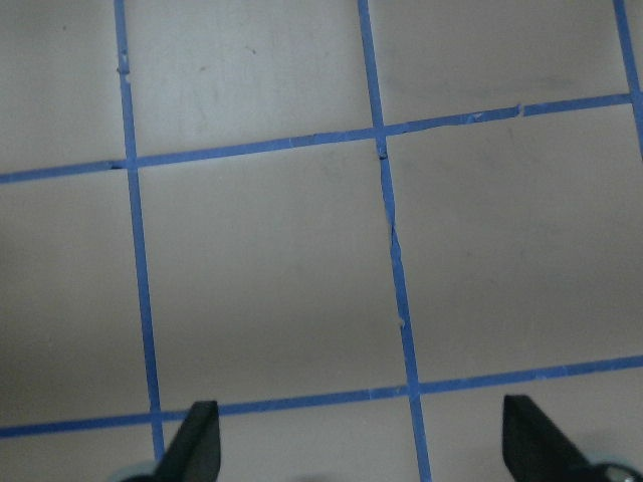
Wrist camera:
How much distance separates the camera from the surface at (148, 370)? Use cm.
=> around 43.9 centimeters
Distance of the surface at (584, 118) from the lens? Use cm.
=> around 43.3 centimeters
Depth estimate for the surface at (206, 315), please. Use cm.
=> around 43.9 centimeters
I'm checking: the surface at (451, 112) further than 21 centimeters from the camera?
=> yes
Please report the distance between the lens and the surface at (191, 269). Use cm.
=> around 44.3 centimeters
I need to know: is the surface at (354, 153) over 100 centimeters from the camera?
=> no
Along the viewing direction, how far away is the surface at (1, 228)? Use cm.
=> around 45.6 centimeters
